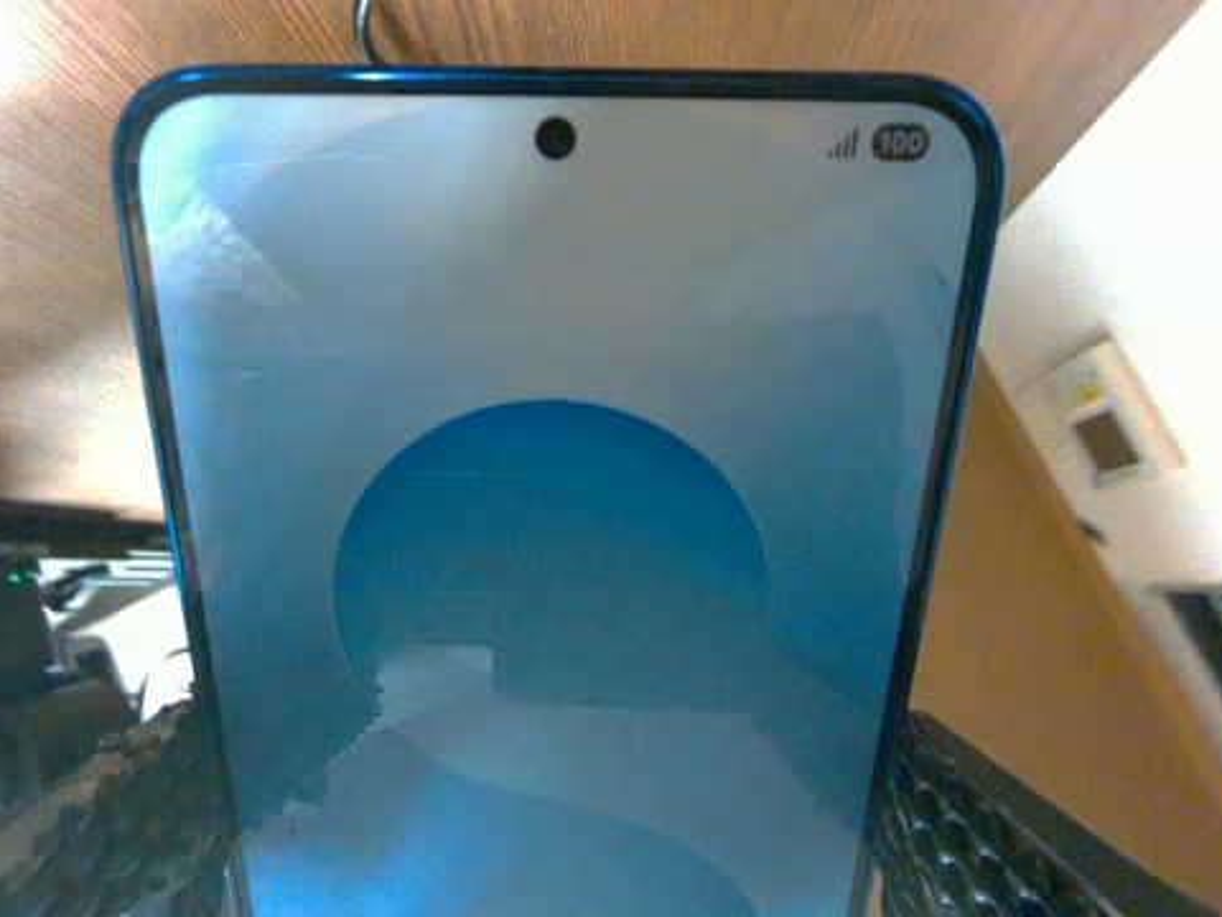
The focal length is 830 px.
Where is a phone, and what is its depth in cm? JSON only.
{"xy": [558, 309], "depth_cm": 7.5}
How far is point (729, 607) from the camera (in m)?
0.085
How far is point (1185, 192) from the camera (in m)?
0.557
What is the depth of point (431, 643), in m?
0.086
